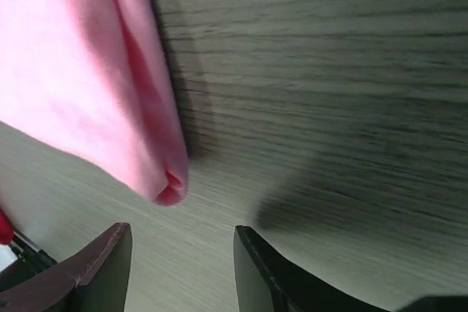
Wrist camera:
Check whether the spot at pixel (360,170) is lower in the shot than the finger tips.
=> no
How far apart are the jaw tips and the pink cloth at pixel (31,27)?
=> approximately 8.6 cm
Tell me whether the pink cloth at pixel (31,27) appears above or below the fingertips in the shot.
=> above
